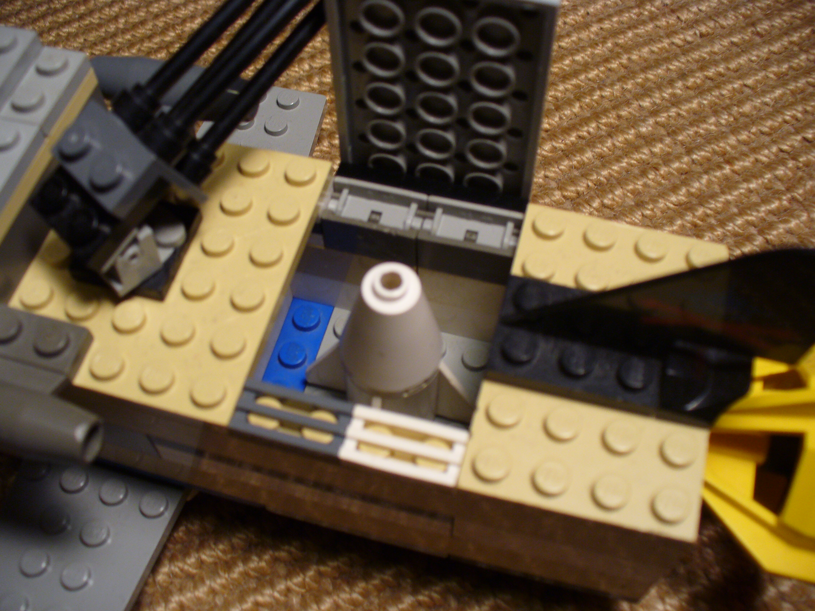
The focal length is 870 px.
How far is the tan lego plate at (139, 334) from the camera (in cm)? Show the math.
Edges: (228, 144), (119, 398)
Actual size ≈ 4.3 cm
Size in the image = √((228 - 119)² + (398 - 144)²) = 276 px
Distance from the camera = focal length × actual size / size in the image = 870 × 4.3 / 276 = 13.6 cm
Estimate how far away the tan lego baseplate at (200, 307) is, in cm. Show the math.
Edges: (229, 145), (118, 398)
Actual size ≈ 4.3 cm
Size in the image = √((229 - 118)² + (398 - 145)²) = 276 px
Distance from the camera = focal length × actual size / size in the image = 870 × 4.3 / 276 = 13.6 cm
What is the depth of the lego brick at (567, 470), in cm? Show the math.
Edges: (470, 434), (701, 486)
Actual size ≈ 3.2 cm
Size in the image = √((701 - 470)² + (486 - 434)²) = 237 px
Distance from the camera = focal length × actual size / size in the image = 870 × 3.2 / 237 = 11.7 cm
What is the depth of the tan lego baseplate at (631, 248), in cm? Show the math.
Edges: (525, 215), (727, 259)
Actual size ≈ 3.1 cm
Size in the image = √((727 - 525)² + (259 - 215)²) = 207 px
Distance from the camera = focal length × actual size / size in the image = 870 × 3.1 / 207 = 13.0 cm
